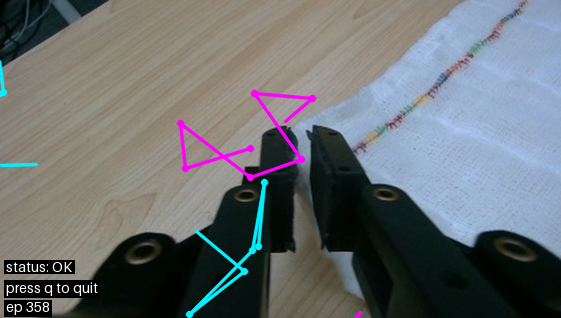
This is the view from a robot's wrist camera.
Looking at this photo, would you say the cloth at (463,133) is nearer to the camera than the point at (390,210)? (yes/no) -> no
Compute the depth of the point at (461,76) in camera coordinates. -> 16.7 cm
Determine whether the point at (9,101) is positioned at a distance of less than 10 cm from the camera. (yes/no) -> no
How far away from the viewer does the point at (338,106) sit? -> 16.6 cm
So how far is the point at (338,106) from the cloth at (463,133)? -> 6.7 cm
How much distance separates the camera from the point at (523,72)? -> 16.3 cm
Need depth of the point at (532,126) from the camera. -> 14.7 cm
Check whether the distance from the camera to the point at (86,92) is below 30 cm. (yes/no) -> yes
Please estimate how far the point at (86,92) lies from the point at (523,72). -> 27.7 cm
